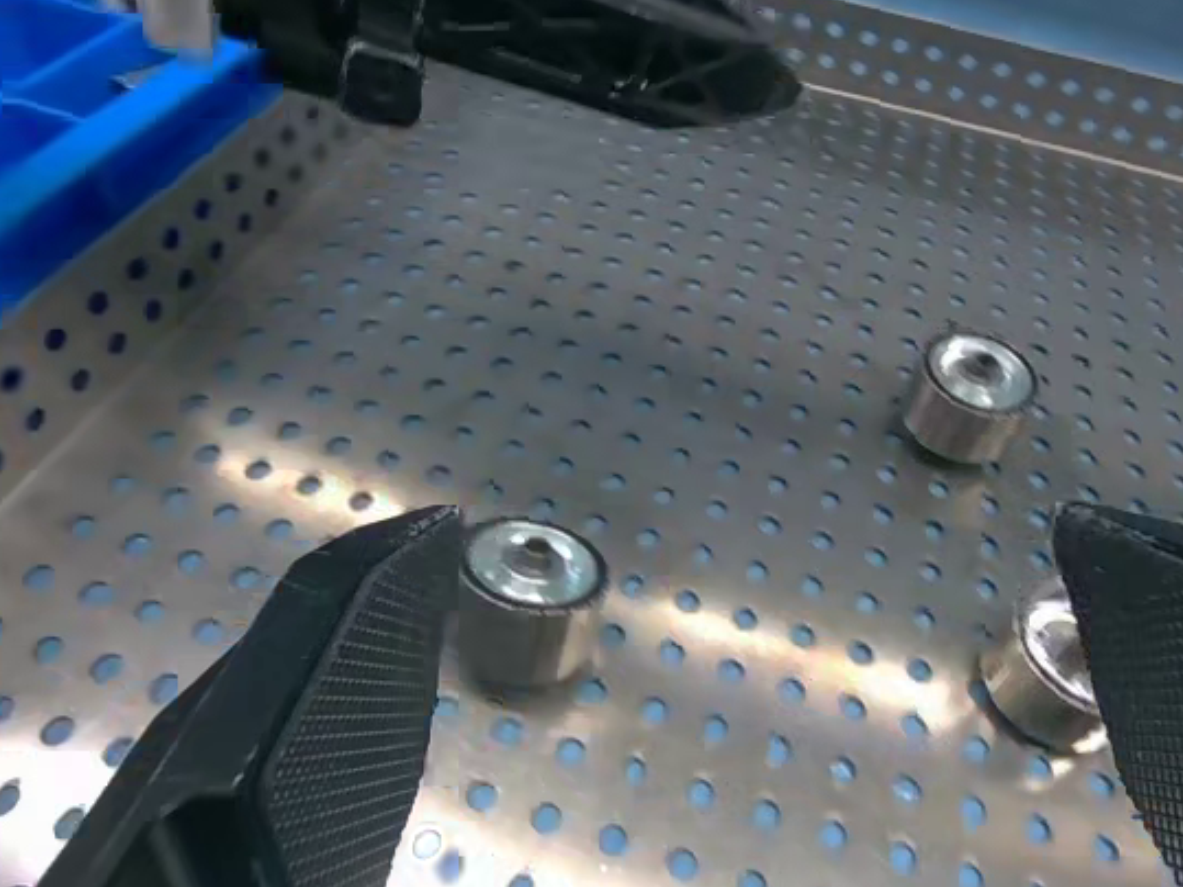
Q: To bring the metal roller to the blue tray at <71, 148>, should the robot move it toward the left or the right side of the image?
A: left
Q: If the metal roller were slid to the blue tray at <71, 148>, which way would it move in the image, down or up?
A: up
Q: Does the metal roller measure wider than 6 cm?
A: no
